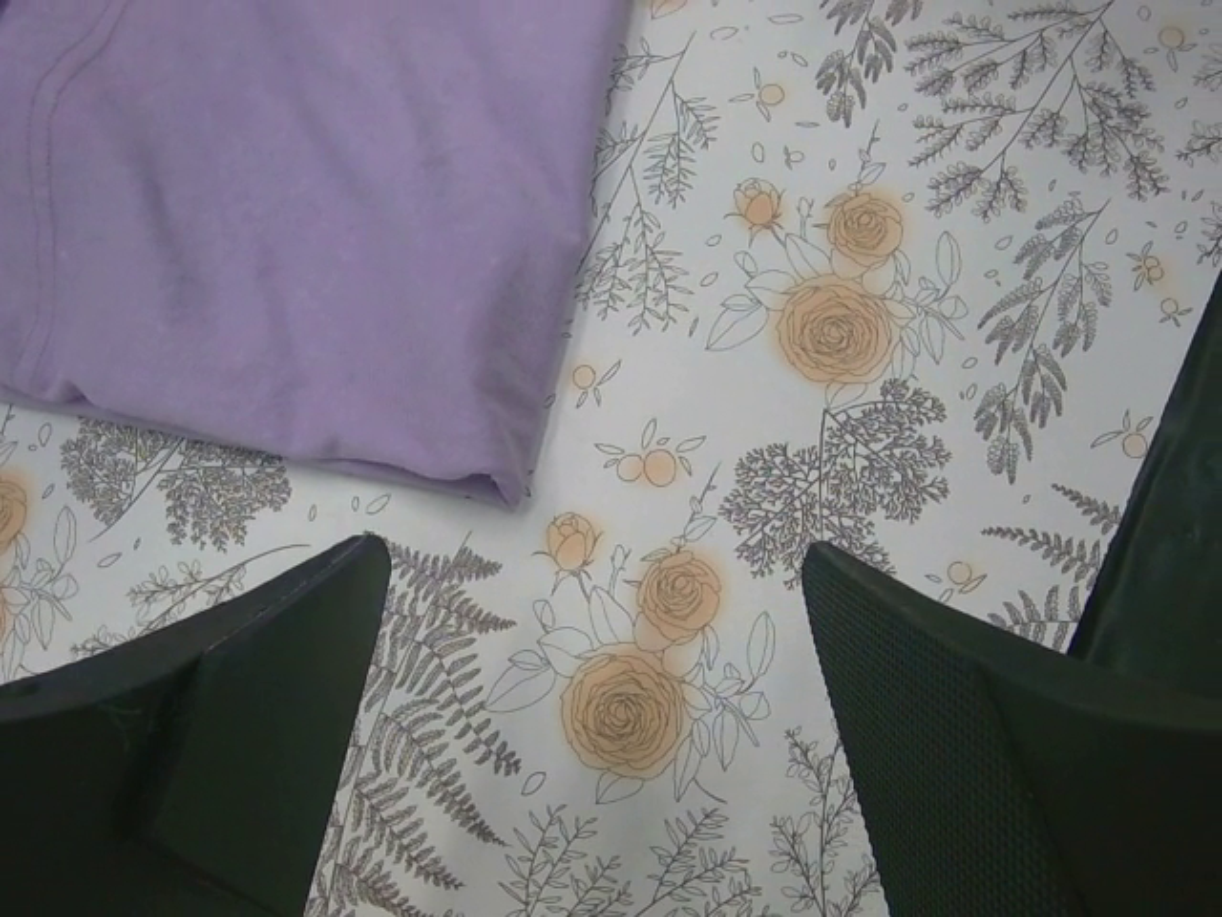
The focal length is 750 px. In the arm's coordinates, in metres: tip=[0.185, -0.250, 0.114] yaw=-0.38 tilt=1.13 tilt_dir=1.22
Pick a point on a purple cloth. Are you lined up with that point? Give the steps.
Purple cloth: pixel (294, 218)
Spot straight below the gripper: (609, 597)
Gap right in the picture ≈ -0.113 m
Gap up in the picture ≈ 0.132 m
Picture right, in the arm's axes = (cos(yaw), sin(yaw)) = (cos(-0.38), sin(-0.38)) = (0.929, -0.371)
Picture up, in the arm's axes = (-sin(yaw), cos(yaw)) = (0.371, 0.929)
Move = gap right × picture right + gap up × picture up = -0.113 × (0.929, -0.371) + 0.132 × (0.371, 0.929) = (-0.056, 0.165) m
New position = tip + move = (0.185, -0.250) + (-0.056, 0.165) = (0.129, -0.085) m
Distance to move = √((-0.056)² + 0.165²) = 0.174 m
Lined up (within 0.02 m)? 0.174 ≥ 0.02, so no
